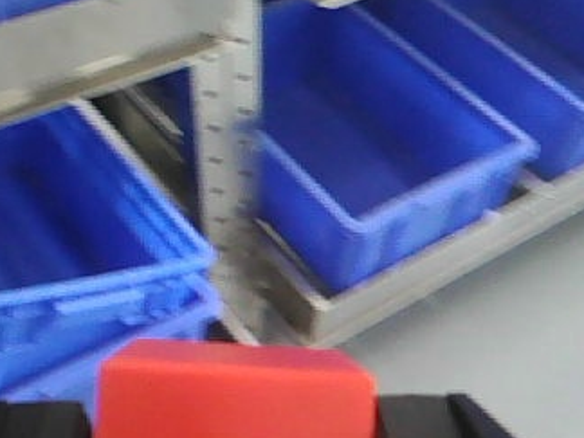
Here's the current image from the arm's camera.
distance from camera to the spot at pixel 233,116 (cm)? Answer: 113.6 centimeters
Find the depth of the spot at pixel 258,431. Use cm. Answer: 10.7 centimeters
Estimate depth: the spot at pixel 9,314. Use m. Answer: 0.853 meters
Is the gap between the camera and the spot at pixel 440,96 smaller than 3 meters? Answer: yes
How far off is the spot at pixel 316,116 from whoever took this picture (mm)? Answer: 1569 millimeters
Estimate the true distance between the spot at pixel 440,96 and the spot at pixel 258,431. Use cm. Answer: 133.3 centimeters
